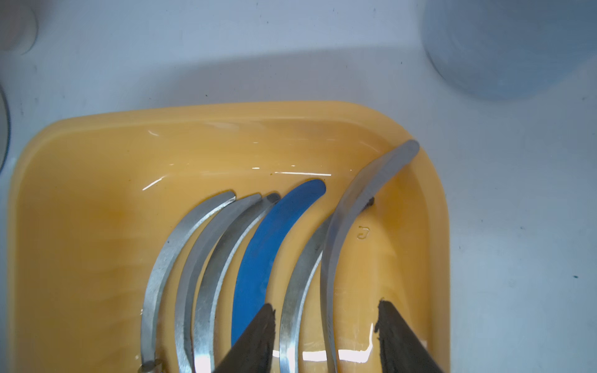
the grey-bladed sickle at (231, 240) left or right of hand	left
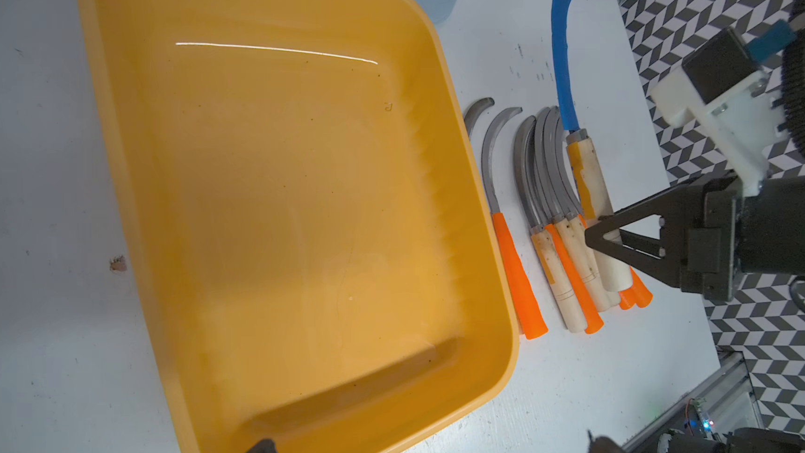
the orange handle at (594, 322) left or right of hand	right
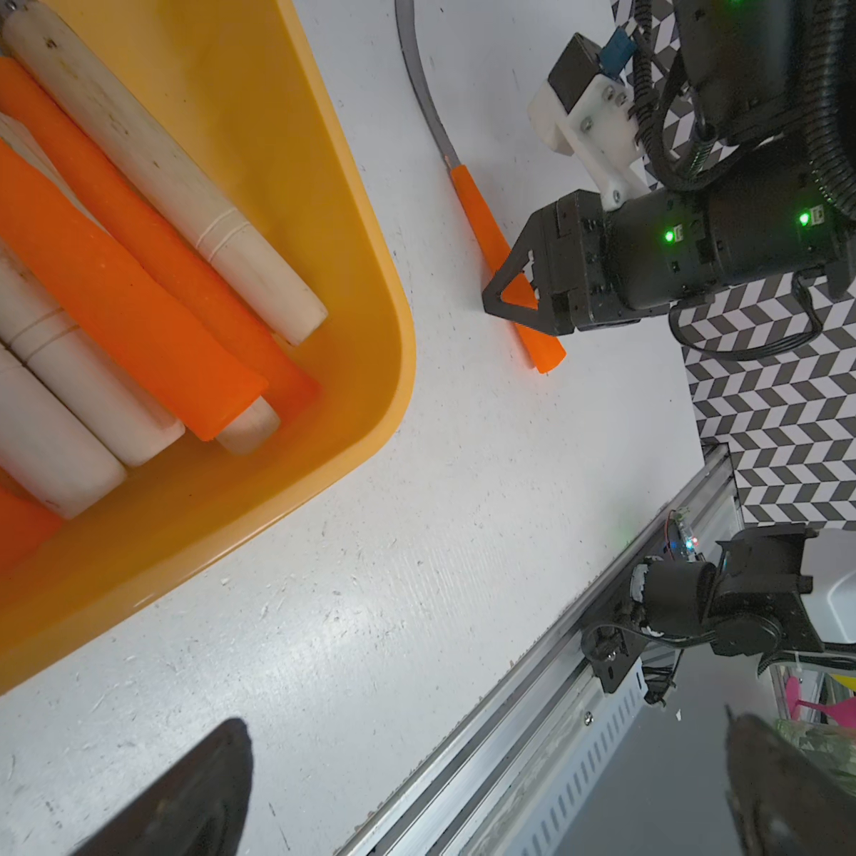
the orange handle at (103, 287) left or right of hand	left
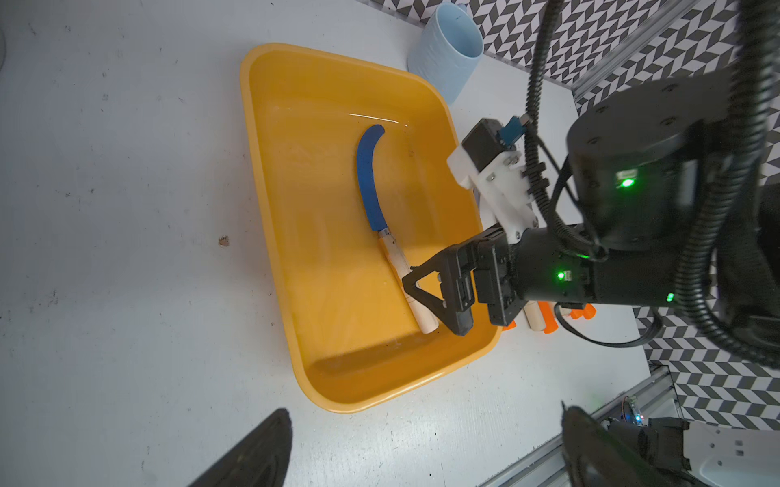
the blue blade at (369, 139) left or right of hand	left
